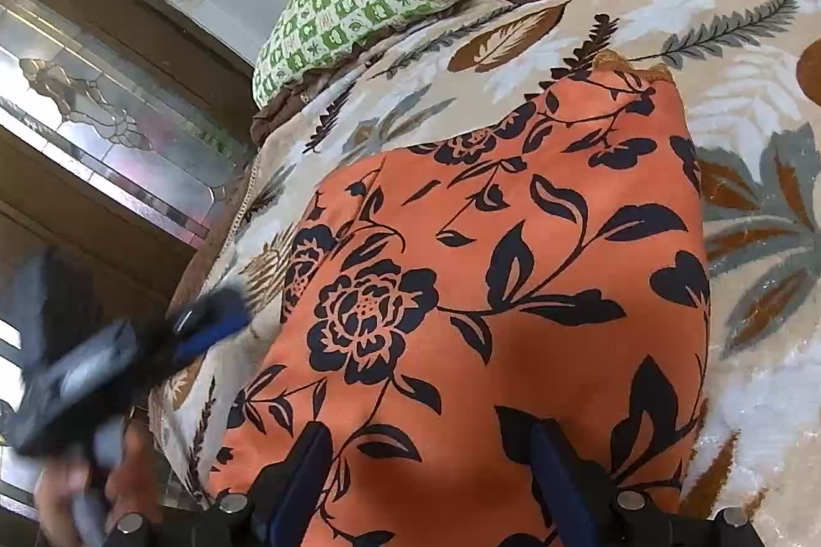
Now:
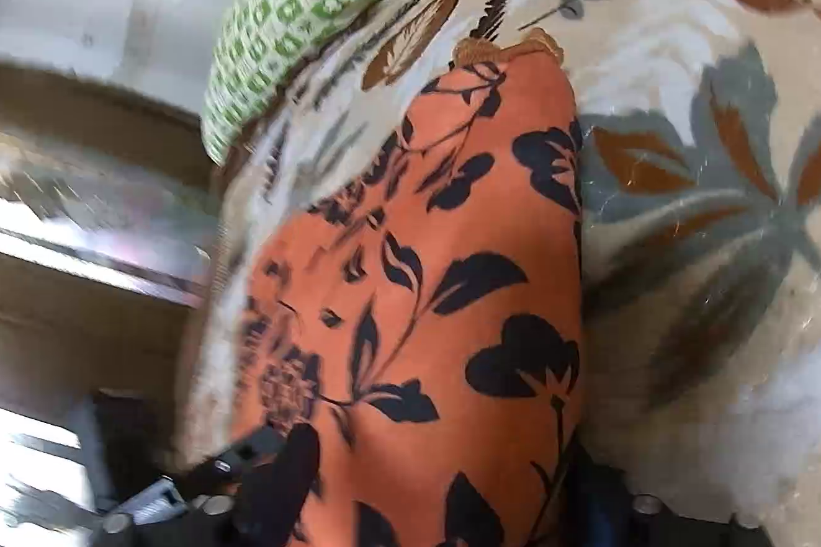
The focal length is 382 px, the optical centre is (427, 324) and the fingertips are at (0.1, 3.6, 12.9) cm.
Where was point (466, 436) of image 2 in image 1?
[653, 329]
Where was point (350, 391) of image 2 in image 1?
[492, 301]
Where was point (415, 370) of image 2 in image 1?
[590, 282]
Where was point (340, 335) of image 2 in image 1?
[473, 253]
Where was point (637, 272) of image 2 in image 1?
[718, 257]
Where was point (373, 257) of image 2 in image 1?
[517, 192]
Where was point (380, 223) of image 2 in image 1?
[520, 168]
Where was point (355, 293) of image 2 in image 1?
[493, 219]
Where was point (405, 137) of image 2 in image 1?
[550, 108]
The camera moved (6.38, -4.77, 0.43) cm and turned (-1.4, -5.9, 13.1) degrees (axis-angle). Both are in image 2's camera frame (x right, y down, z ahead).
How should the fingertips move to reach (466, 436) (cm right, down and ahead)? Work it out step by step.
In image 1: (653, 329)
Lens distortion: too large to triangulate
Depth by eye ~ 9.1 cm
Right of the camera = (x - centre x) * depth / focal length = (466 - 427) * 9.1 / 382 = 0.9 cm
Down from the camera = (y - centre y) * depth / focal length = (436 - 324) * 9.1 / 382 = 2.7 cm
Offset = (right, down, depth) - fingertips = (0.9, 2.7, 9.1) - (0.1, 3.6, 12.9) = (0.8, -0.9, -3.8) cm
Between the fingers? no
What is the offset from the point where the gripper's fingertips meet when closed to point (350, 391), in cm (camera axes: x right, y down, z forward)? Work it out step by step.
In image 1: (492, 301)
Lens distortion: small
Without the rotation = (492, 301) rotated by (1.4, 5.9, -13.1) degrees = (525, 272)
Disparity in x = 525 - 350 = 175 px
Pixels from centre = 525 - 427 = 98 px
Depth = (focal length * move right - pixels from centre * move ahead) / disparity = (382 * 6.38 - 98 * 0.43) / 175 = (2437.16 - 42.14) / 175 = 2395.02 / 175 = 13.7 cm
Right of the camera = (x - centre x) * depth / focal length = (350 - 427) * 13.7 / 382 = -2.8 cm
Down from the camera = (y - centre y) * depth / focal length = (391 - 324) * 13.7 / 382 = 2.4 cm
Offset = (right, down, depth) - fingertips = (-2.8, 2.4, 13.7) - (0.1, 3.6, 12.9) = (-2.9, -1.2, 0.8) cm
Between the fingers? maybe
